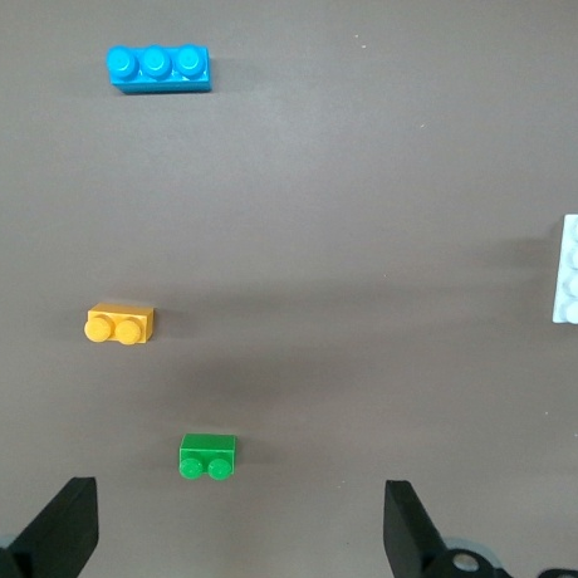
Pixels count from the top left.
Operator: Which direction in the image, down or up, should the blue brick at <153, 68> be moved toward the yellow block at <126, 326>?
A. up B. down
Robot: B.
Operator: Is a finger opening of 0.03 metres too small for the green brick at <207, 452>?
A. Yes B. No
Robot: A.
Operator: width of the blue brick at <153, 68> less than 0.03 metres?
A. No B. Yes
Robot: A.
Operator: The green brick at <207, 452> won't move. To reach it, does the yellow block at <126, 326> go up or down in the image?
A. up B. down
Robot: B.
